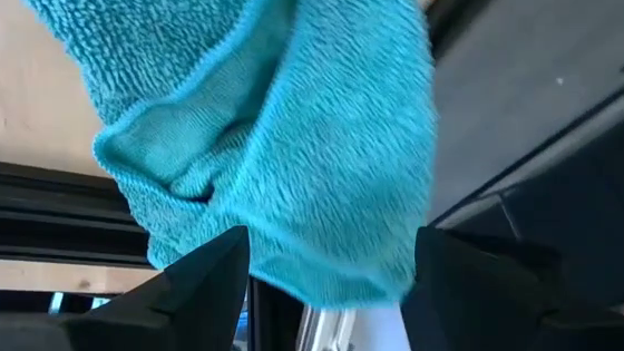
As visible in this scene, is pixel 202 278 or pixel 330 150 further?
pixel 330 150

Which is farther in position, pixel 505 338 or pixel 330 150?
pixel 330 150

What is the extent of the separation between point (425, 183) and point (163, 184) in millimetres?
107

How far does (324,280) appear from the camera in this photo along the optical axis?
0.148 m

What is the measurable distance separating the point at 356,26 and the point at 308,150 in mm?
43

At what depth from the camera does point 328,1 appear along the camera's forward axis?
11.0 centimetres

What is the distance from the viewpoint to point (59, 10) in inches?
3.83

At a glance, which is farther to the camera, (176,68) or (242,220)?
(242,220)

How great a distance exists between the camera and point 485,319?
0.242ft

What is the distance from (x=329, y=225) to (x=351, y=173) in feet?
0.071

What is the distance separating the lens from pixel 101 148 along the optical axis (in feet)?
0.459

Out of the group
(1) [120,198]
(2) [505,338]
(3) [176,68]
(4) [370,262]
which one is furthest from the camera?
(1) [120,198]

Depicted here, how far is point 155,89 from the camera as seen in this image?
0.119m

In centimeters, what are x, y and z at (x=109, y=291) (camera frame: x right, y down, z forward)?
(-16.3, 9.4, 28.4)

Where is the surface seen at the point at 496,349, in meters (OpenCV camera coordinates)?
(0.036, 0.034, 0.070)

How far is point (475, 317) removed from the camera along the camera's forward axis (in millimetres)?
77

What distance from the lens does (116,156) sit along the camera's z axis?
0.473ft

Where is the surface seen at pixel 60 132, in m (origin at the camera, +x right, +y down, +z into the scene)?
(-0.114, -0.020, 0.160)

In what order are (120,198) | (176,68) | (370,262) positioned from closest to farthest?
(176,68), (370,262), (120,198)

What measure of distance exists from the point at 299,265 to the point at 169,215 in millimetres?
62

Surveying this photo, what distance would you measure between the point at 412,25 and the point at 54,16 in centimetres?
10.4

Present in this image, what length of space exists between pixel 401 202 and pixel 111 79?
0.351 ft

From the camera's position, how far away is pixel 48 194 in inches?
7.12
